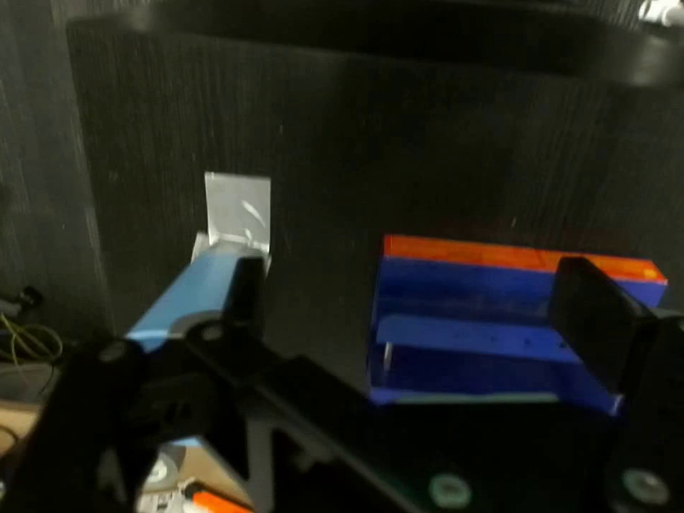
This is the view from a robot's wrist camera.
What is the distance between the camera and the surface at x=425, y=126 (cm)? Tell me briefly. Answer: Estimated at 32.4 centimetres.
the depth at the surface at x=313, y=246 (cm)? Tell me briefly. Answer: Maybe 37.1 centimetres.
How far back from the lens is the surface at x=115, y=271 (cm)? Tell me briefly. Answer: It's roughly 39.1 centimetres from the lens.
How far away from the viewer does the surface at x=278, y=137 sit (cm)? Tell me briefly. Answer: 33.3 centimetres.
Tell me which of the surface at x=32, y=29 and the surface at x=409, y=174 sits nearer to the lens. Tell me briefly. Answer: The surface at x=409, y=174.
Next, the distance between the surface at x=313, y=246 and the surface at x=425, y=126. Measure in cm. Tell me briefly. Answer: Around 11.2 centimetres, point to point.
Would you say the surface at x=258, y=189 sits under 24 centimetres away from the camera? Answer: no
